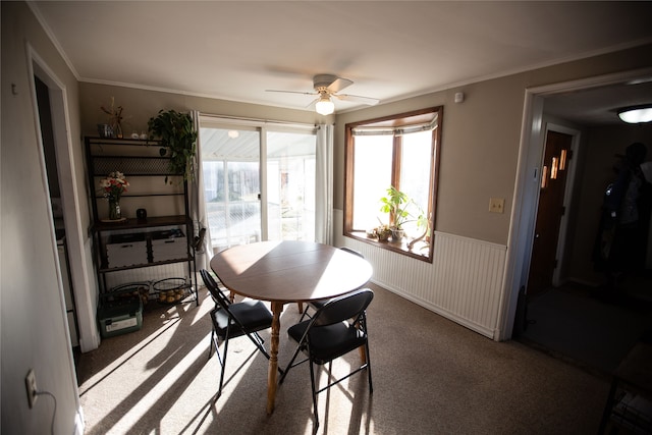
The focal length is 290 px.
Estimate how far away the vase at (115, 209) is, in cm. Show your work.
Edges: (114, 199), (115, 220)
Real size ≈ 20.4 cm
Size in pixels = √((115 - 114)² + (220 - 199)²) = 21 px
Distance = focal length · real size / size in pixels = 290 · 20.4 / 21 = 281.7 cm
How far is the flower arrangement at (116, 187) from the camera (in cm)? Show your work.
Edges: (103, 194), (126, 178)
Real size ≈ 28.0 cm
Size in pixels = √((126 - 103)² + (194 - 178)²) = 28 px
Distance = focal length · real size / size in pixels = 290 · 28.0 / 28 = 290.0 cm
